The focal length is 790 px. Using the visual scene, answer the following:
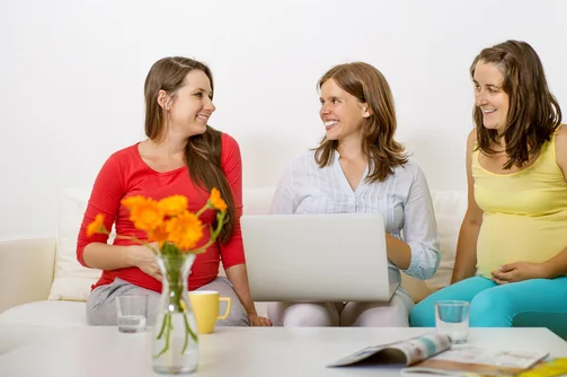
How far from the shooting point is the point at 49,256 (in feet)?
10.1

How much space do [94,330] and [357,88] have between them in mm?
1207

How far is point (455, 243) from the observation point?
2873 mm

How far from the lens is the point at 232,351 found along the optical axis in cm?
166

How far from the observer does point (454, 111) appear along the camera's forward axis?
10.6 feet

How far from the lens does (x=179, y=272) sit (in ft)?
4.85

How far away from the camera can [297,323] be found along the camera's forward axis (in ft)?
7.25

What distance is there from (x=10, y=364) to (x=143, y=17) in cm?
213

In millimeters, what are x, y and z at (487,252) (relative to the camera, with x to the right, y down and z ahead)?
(645, 201, 2498)

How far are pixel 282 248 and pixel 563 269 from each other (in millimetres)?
894

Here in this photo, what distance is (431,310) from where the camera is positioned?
2.40 meters

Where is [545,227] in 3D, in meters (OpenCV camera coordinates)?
(0.80, 0.12, 2.42)

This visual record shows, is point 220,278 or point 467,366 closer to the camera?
point 467,366

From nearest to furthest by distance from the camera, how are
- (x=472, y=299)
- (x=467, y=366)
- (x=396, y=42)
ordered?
(x=467, y=366)
(x=472, y=299)
(x=396, y=42)

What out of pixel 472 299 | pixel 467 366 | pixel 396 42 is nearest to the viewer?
pixel 467 366

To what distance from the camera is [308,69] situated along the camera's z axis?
3320 mm

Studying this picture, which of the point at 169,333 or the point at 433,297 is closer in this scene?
the point at 169,333

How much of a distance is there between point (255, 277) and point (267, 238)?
0.12m

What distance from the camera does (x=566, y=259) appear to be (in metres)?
2.33

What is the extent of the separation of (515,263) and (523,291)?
147 mm

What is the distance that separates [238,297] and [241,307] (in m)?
0.11

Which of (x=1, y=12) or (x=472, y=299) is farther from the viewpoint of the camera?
(x=1, y=12)

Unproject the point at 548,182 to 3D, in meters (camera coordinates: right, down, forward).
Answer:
(0.82, -0.02, 2.43)
